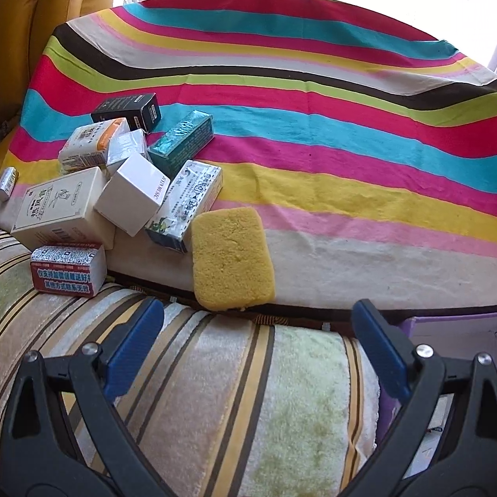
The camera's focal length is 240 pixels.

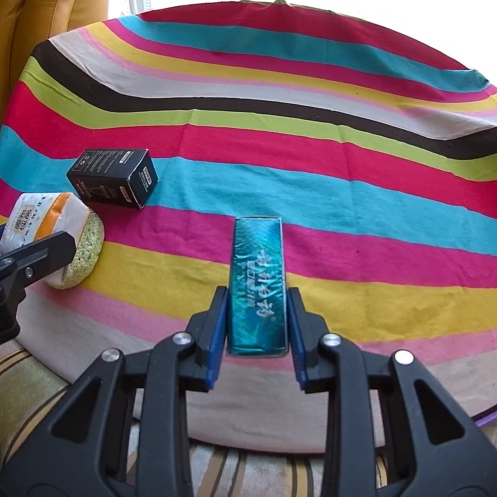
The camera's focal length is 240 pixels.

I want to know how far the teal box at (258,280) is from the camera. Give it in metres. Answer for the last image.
0.109 meters.
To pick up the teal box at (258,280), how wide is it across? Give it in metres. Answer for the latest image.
That'd be about 0.026 meters.
